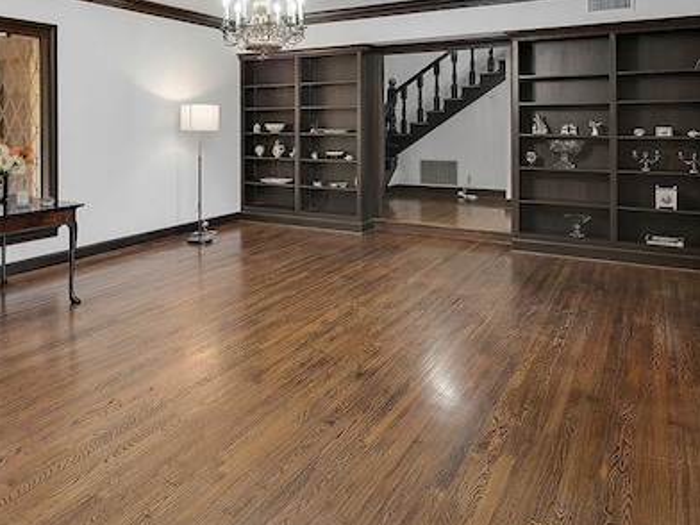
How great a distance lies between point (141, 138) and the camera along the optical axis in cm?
738

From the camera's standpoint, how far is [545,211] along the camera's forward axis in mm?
7676

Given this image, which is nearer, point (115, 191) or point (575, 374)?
point (575, 374)

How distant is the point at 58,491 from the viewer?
241cm

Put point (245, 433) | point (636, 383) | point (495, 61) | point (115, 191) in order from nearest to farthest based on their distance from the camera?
point (245, 433) → point (636, 383) → point (115, 191) → point (495, 61)

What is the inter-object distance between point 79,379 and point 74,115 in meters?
3.67

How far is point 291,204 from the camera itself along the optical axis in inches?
362

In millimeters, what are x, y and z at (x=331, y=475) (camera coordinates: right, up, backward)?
(-66, -746, -2612)

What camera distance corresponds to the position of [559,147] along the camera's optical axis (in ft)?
24.3

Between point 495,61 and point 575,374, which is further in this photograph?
point 495,61

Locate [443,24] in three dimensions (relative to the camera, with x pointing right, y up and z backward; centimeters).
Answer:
(92, 238, -779)

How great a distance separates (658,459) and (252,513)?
1.50m

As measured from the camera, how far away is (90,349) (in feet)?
13.3

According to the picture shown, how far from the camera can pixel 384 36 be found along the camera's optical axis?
26.9ft

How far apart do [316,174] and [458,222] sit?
176 centimetres

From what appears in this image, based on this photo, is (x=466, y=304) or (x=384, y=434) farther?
(x=466, y=304)

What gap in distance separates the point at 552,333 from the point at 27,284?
3.88 meters

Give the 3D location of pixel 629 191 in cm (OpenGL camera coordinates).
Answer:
(252, 63, -716)

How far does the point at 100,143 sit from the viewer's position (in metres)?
6.85

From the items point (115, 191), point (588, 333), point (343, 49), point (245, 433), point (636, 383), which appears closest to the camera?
point (245, 433)

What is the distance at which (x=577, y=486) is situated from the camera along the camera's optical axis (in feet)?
8.51

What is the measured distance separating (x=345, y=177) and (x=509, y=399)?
580 centimetres

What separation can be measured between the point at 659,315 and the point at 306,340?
7.80 feet
